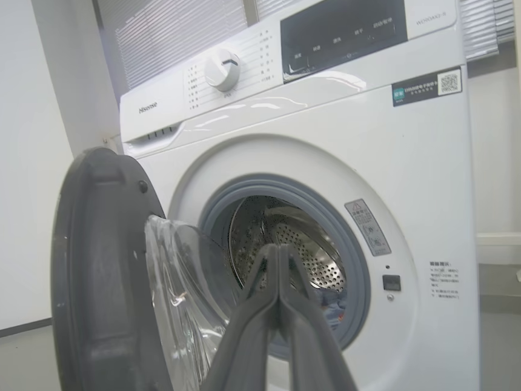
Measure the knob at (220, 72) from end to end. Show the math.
Physical size ≈ 5.2 cm
Edges: (213, 86), (231, 53)
Size in pixels = sqrt((231 - 213)^2 + (86 - 53)^2) = 38 px
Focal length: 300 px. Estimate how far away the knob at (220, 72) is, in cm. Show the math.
Distance from the camera = focal length * physical size / size in pixels = 300 * 5.2 / 38 = 41.1 cm
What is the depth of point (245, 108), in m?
0.423
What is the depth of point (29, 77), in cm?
141.4
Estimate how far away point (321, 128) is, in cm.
36.7
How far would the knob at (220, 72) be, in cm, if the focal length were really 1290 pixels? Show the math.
Distance from the camera = focal length * physical size / size in pixels = 1290 * 5.2 / 38 = 176.5 cm
